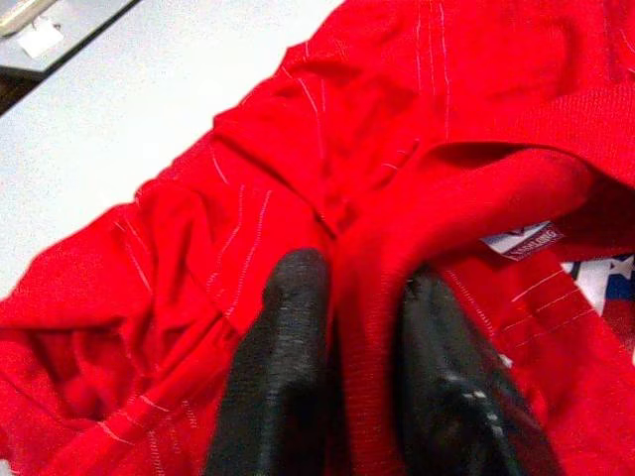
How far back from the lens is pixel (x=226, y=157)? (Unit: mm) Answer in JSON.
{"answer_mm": 162}
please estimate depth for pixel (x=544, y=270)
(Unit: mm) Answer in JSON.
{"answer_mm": 104}
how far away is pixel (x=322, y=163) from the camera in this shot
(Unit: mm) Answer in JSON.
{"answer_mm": 142}
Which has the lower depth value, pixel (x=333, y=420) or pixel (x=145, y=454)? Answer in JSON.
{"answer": "pixel (x=333, y=420)"}
